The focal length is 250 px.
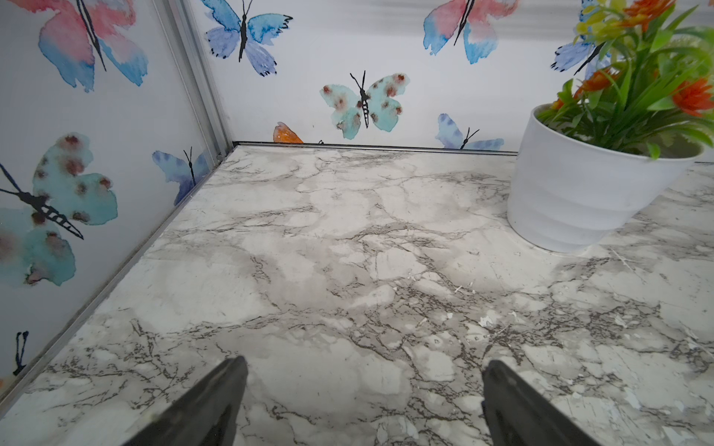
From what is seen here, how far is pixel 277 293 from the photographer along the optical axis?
0.229 m

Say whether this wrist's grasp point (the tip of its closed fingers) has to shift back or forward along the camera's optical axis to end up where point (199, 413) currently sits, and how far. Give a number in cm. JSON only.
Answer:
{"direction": "back", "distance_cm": 2.6}

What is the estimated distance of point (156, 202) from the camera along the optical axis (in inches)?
14.82

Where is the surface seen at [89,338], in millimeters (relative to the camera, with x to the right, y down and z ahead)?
(-215, 82, 198)

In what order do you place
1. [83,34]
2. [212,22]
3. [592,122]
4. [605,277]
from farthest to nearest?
1. [212,22]
2. [83,34]
3. [605,277]
4. [592,122]

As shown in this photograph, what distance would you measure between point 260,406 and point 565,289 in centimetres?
27.5

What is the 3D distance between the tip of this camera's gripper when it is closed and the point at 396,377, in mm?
103

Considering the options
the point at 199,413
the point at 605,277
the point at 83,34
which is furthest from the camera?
the point at 83,34

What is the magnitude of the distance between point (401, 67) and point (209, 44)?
0.310 m

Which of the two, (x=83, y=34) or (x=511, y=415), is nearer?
(x=511, y=415)

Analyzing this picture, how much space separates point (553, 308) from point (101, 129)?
0.522 metres

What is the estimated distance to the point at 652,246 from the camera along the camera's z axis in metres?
0.276

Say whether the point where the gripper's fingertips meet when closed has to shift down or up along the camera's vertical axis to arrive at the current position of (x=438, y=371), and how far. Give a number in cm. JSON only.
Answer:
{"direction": "down", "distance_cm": 4.9}

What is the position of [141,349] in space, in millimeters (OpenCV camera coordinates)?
(-169, 88, 193)

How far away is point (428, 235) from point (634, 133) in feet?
0.590

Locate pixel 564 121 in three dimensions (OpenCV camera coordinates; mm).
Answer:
(188, -91, 230)

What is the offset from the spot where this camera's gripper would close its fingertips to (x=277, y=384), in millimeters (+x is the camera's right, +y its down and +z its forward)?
(-59, 54, 81)

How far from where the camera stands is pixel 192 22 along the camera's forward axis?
38.1 cm

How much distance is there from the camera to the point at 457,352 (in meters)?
0.194

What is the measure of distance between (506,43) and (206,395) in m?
0.506

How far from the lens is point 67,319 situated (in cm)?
21.4

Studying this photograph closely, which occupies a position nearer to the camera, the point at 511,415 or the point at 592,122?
the point at 511,415

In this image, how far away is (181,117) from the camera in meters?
0.416

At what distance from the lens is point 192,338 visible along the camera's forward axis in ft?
0.653

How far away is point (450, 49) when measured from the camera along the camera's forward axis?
0.387 metres

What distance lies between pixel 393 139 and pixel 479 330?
0.362 m
